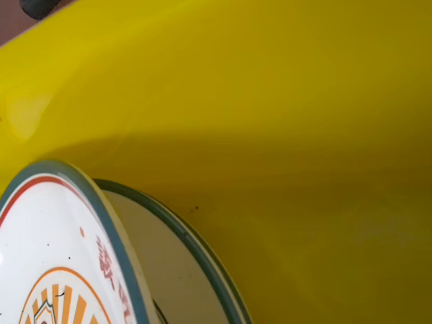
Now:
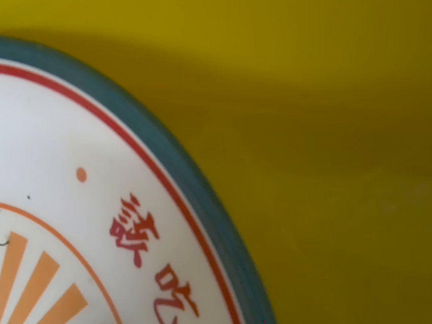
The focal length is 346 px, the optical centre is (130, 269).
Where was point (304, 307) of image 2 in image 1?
[308, 318]
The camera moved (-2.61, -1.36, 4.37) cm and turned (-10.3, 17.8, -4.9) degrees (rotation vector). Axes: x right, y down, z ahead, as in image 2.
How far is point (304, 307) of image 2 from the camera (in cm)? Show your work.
In image 1: (308, 318)
Lens distortion: small
Corrected for the turn = (308, 318) rotated by (10.3, -17.8, 4.9) degrees = (184, 262)
Disparity in x = 184 - 304 = -120 px
Pixels from centre = 184 - 130 = 54 px
Depth = (focal length * move right - pixels from centre * move ahead) / disparity = (346 * (-2.61) - 54 * 4.37) / (-120) = (-903.06 - 235.98) / (-120) = -1139.04 / (-120) = 9.5 cm
